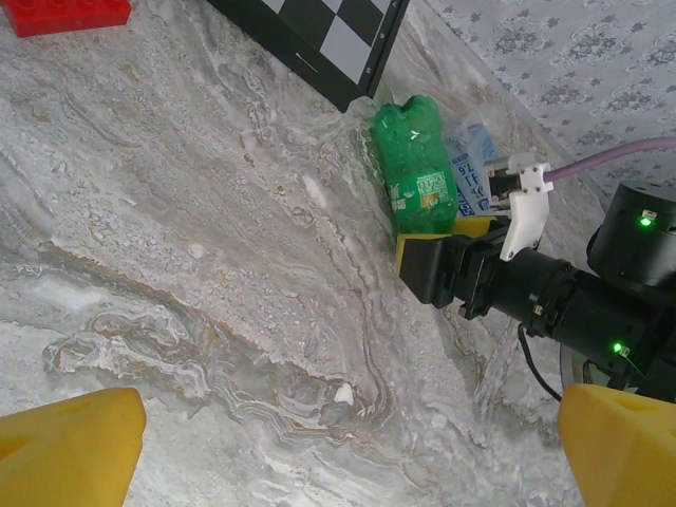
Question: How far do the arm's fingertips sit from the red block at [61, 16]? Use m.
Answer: Close to 0.28 meters.

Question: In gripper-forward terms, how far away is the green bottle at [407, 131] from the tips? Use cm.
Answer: Around 30 centimeters forward.

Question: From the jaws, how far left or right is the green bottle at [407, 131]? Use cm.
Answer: That's 5 centimeters to the right.

